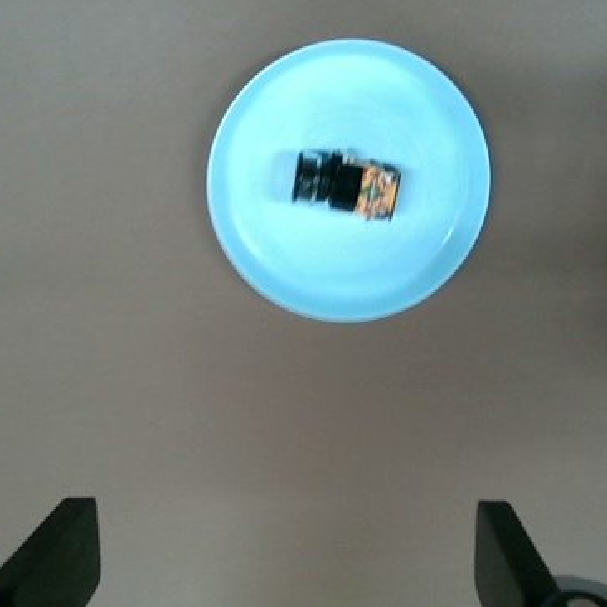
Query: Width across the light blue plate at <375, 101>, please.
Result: It's about 184 millimetres across.
